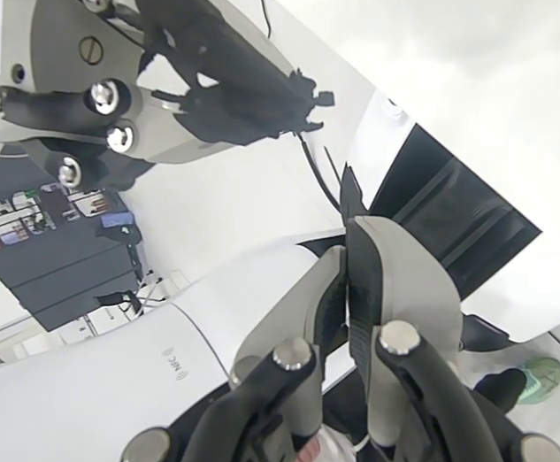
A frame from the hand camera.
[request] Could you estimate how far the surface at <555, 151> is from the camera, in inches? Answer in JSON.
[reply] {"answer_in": 10.3}
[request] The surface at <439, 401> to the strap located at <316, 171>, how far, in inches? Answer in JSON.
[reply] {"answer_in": 64.9}
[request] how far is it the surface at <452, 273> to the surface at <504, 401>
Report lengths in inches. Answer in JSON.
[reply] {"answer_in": 19.0}
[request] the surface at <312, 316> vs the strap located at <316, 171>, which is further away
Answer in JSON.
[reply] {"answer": "strap located at <316, 171>"}
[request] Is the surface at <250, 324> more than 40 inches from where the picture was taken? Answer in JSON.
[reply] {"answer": false}
